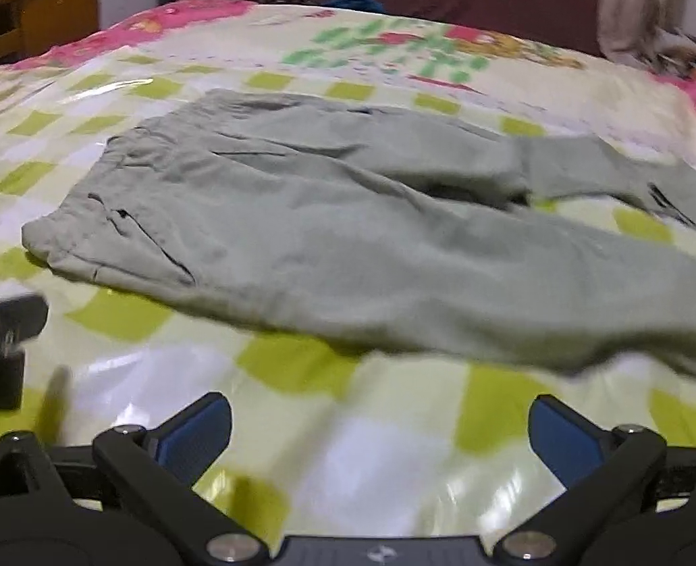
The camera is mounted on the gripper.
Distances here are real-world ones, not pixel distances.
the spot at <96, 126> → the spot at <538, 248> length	17.5 in
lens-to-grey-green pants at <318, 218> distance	11.8 in
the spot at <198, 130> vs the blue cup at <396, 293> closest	not in the image
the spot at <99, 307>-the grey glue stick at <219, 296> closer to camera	no grey glue stick visible
